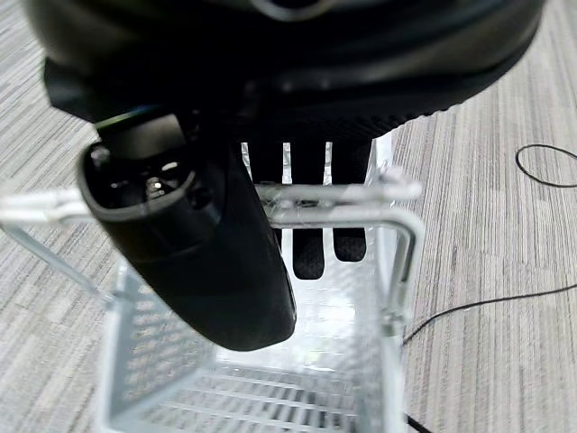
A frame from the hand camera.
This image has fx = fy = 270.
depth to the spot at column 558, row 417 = 482 mm.
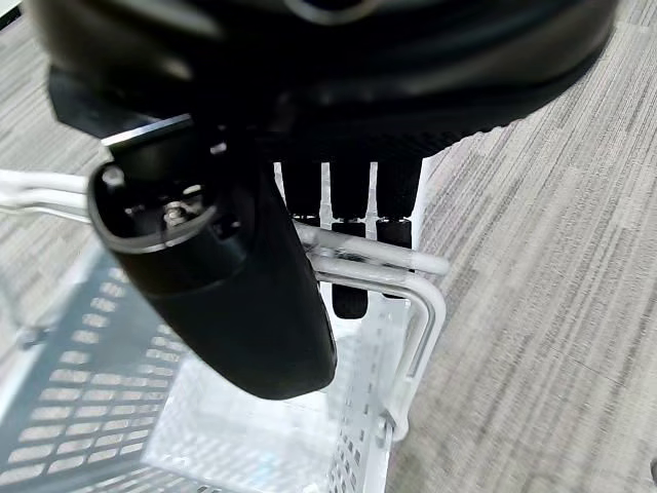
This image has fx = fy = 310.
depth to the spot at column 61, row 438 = 255 mm.
